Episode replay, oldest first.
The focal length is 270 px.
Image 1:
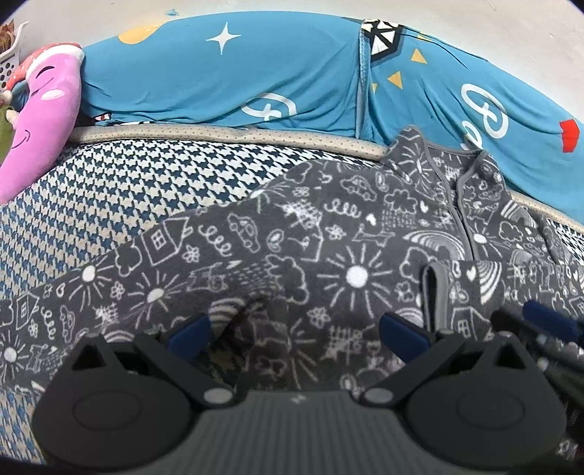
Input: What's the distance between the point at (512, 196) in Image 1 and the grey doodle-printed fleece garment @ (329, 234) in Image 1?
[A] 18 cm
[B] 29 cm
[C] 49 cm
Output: [B] 29 cm
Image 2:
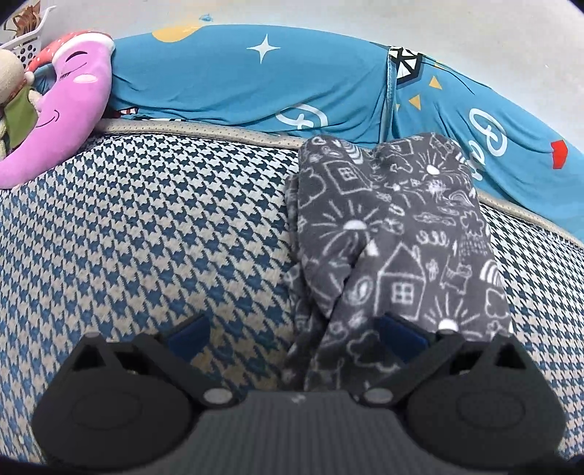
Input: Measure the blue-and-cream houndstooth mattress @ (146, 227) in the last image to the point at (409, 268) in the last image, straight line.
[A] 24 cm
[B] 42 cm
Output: [A] 24 cm
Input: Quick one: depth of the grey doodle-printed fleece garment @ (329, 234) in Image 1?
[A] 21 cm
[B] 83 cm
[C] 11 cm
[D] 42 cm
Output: [A] 21 cm
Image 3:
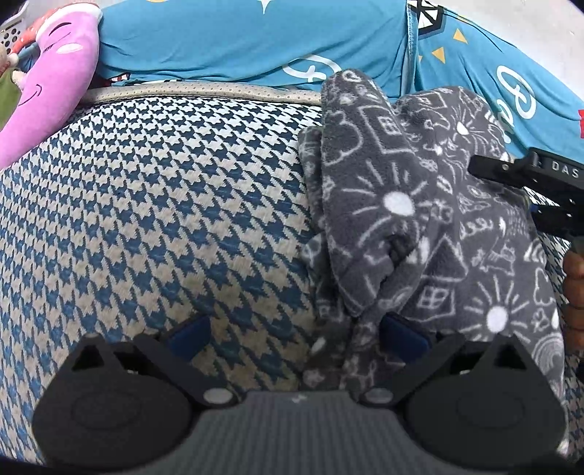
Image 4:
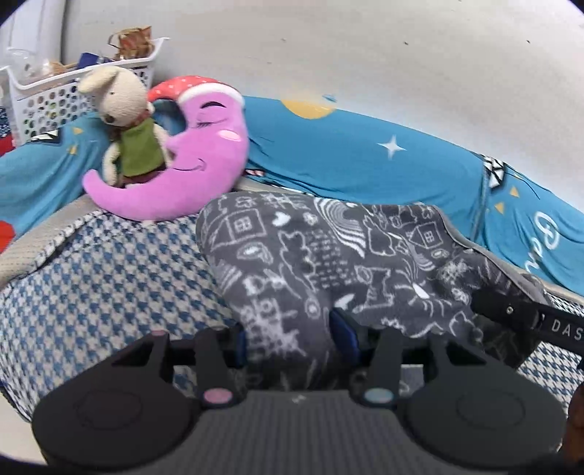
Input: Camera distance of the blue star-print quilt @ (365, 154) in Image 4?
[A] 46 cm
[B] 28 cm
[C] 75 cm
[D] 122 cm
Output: [A] 46 cm
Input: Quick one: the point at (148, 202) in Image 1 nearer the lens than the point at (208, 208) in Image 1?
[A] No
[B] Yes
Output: [A] No
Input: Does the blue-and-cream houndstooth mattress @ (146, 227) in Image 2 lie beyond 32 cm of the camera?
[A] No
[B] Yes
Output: [A] No
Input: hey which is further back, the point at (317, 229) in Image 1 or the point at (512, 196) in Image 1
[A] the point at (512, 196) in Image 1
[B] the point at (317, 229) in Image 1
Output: [A] the point at (512, 196) in Image 1
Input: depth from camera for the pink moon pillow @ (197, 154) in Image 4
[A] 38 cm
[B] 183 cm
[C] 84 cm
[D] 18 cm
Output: [A] 38 cm
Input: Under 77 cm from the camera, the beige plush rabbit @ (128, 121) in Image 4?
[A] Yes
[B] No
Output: [A] Yes
